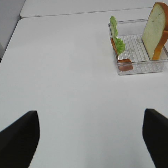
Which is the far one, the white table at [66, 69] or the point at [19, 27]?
The point at [19, 27].
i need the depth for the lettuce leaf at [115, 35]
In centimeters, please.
About 46.5 centimeters.
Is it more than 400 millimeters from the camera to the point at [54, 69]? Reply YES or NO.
YES.
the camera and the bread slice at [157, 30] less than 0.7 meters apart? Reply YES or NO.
YES.
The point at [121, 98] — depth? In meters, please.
About 0.420 meters.
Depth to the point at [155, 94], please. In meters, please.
About 0.418 meters.
